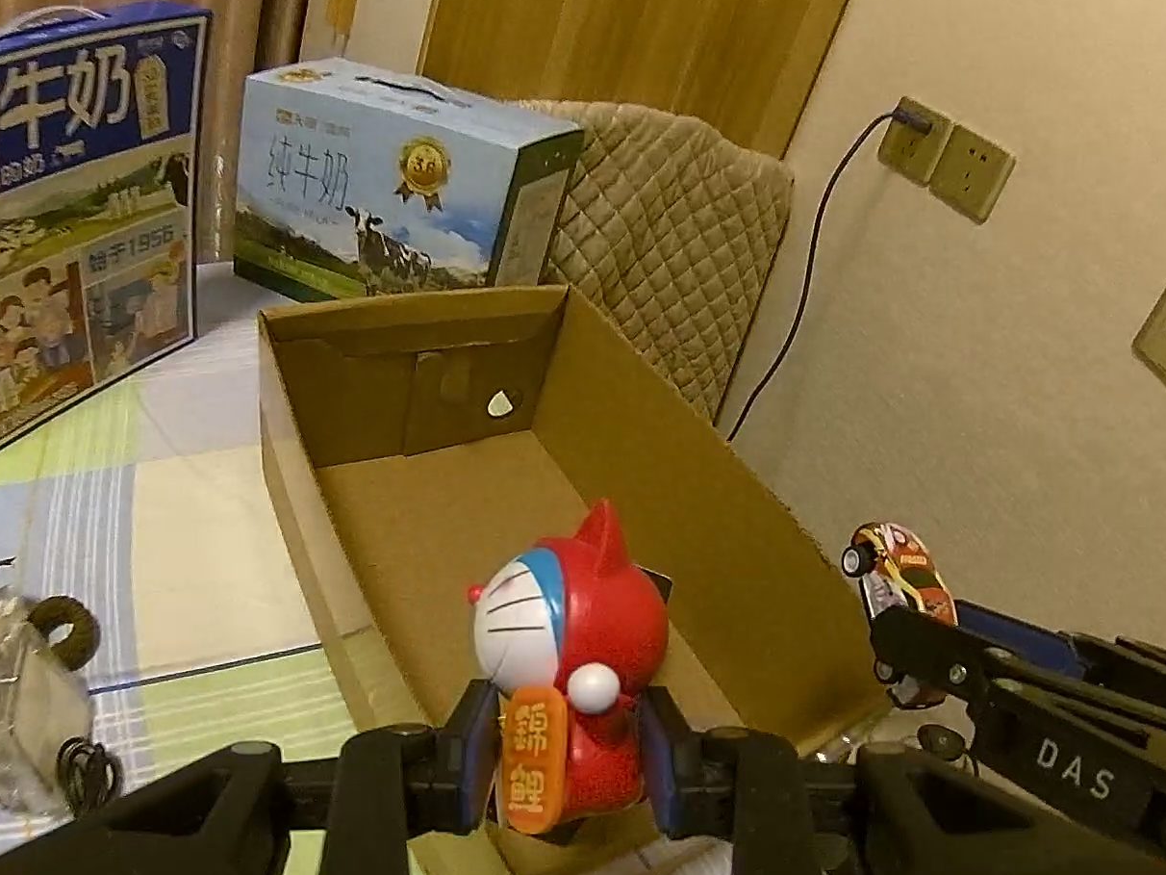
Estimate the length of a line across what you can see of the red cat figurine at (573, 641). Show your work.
Physical size ~ 6.1 cm
Opposite edges: (542, 539), (623, 805)
Apparent size = sqrt((623 - 542)**2 + (805 - 539)**2) = 278 px
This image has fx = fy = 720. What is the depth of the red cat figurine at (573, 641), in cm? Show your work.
Distance from the camera = focal length * physical size / apparent size = 720 * 6.1 / 278 = 15.8 cm
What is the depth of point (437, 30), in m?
0.558
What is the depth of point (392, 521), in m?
0.464
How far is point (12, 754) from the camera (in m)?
0.239
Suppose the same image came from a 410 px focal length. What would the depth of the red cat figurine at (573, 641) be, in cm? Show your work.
Distance from the camera = focal length * physical size / apparent size = 410 * 6.1 / 278 = 9.0 cm
